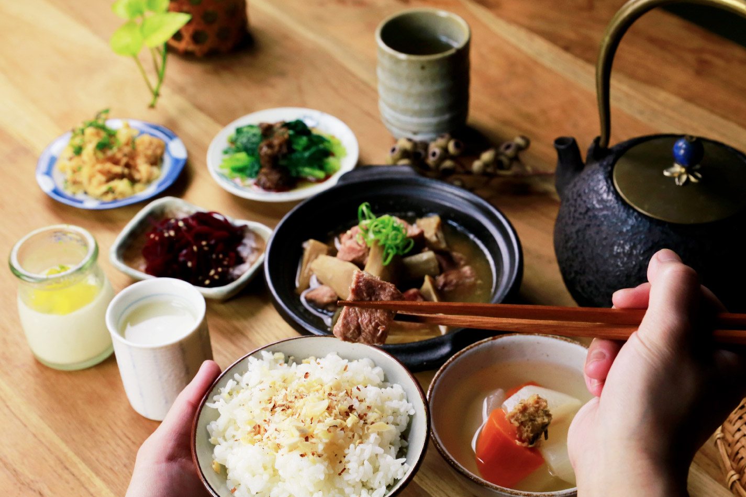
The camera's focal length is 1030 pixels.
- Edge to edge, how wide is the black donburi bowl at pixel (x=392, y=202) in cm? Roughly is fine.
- approximately 16 centimetres
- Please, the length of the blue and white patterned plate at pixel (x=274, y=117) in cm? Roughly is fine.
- approximately 11 centimetres
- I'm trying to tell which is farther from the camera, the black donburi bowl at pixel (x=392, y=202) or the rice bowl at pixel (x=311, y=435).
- the black donburi bowl
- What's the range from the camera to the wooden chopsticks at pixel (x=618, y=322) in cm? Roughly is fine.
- approximately 50 centimetres
